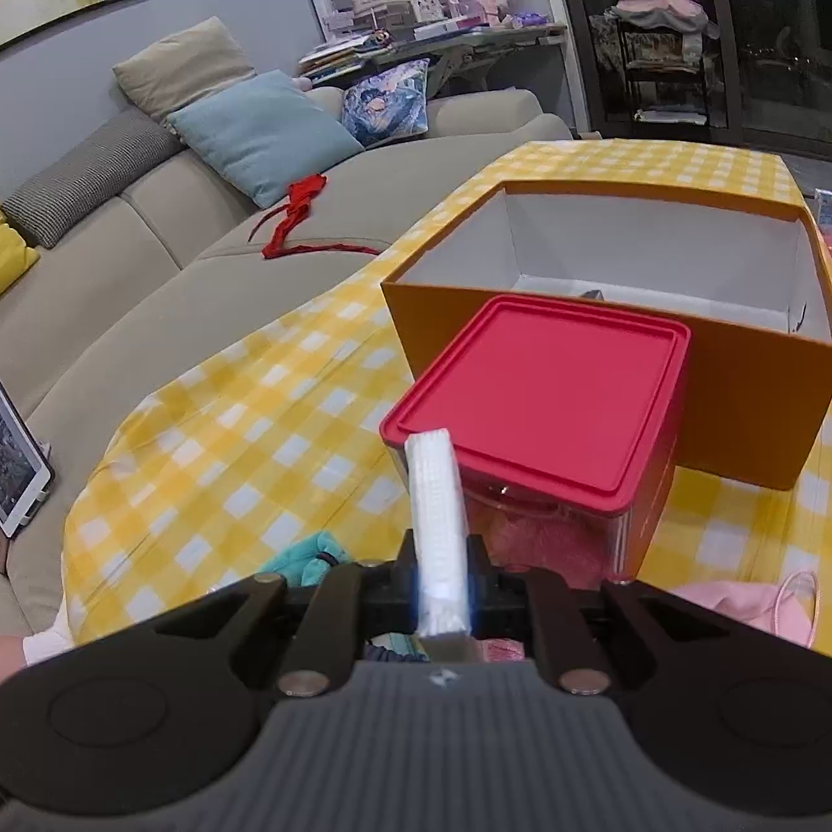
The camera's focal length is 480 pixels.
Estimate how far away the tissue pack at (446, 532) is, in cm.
12.0
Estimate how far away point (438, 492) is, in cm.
12.4
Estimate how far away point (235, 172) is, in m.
0.987
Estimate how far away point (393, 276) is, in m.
0.319
